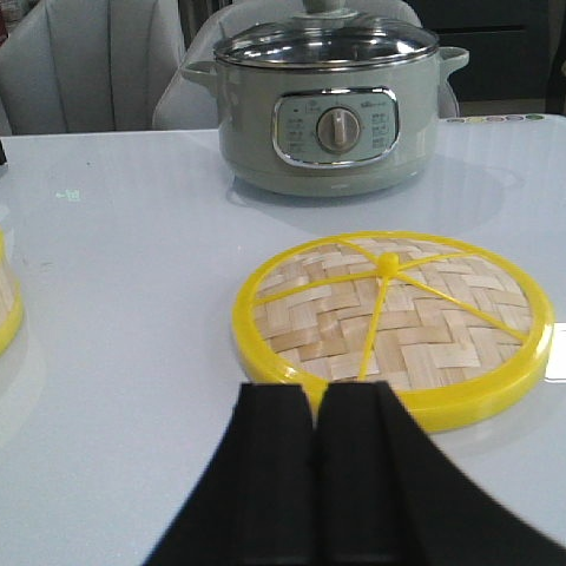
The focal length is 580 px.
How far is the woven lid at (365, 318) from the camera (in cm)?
39.2
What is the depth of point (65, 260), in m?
0.525
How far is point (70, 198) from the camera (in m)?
0.649
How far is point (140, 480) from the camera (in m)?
0.311
